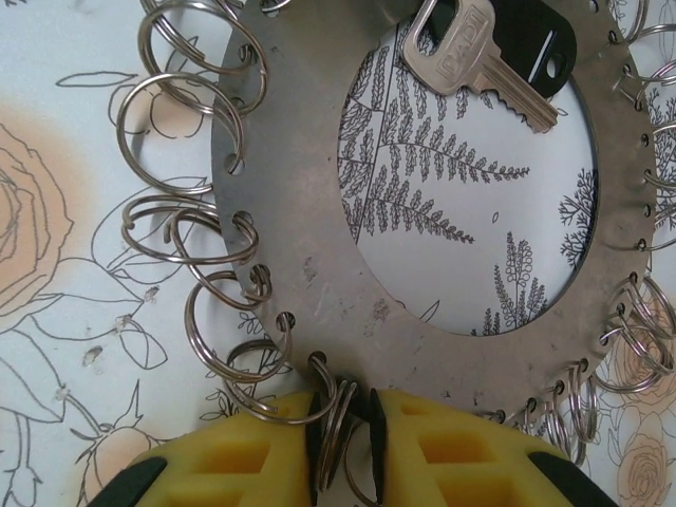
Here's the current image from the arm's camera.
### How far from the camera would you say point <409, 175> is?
10.3 cm

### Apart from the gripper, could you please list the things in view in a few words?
Metal plate, split rings, silver key, black object with a hole, patterned surface

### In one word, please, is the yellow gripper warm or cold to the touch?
Unknown

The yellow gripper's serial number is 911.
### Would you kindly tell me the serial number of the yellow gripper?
The yellow gripper's serial number is 911.

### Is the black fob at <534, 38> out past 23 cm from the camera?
no

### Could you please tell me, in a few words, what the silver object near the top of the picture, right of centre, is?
A metal key

